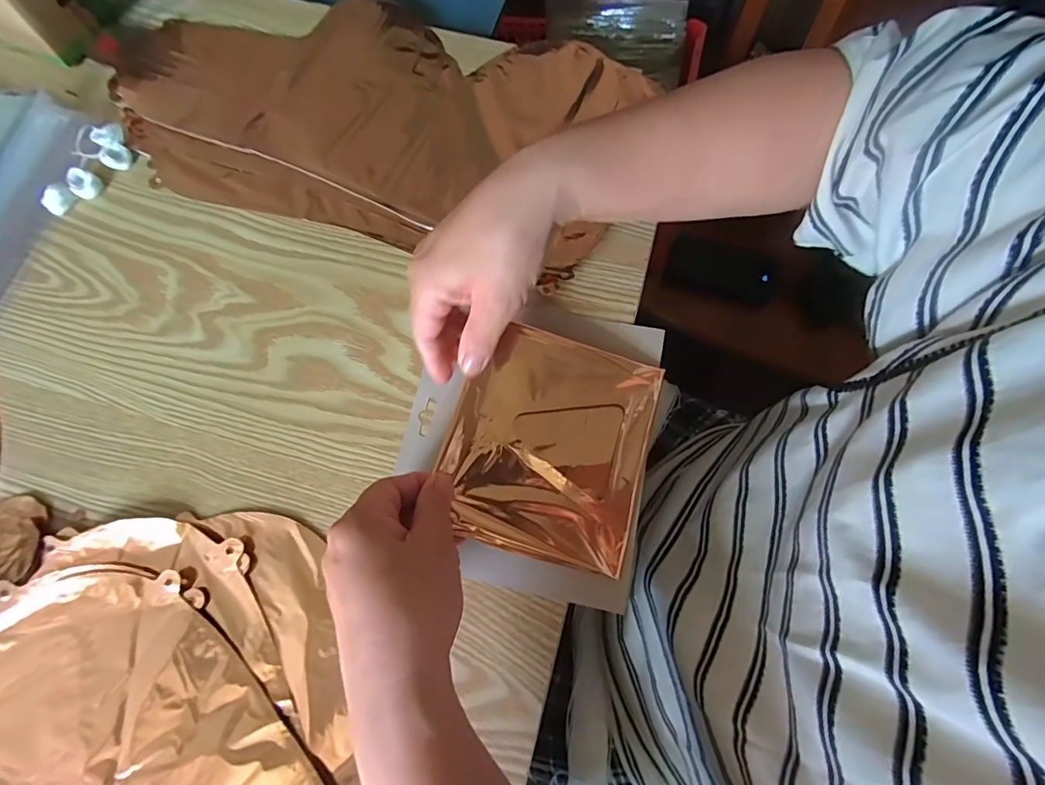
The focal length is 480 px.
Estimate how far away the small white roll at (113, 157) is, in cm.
39.3
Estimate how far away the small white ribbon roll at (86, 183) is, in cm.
38.4
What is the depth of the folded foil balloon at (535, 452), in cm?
31.4
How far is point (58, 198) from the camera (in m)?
0.37
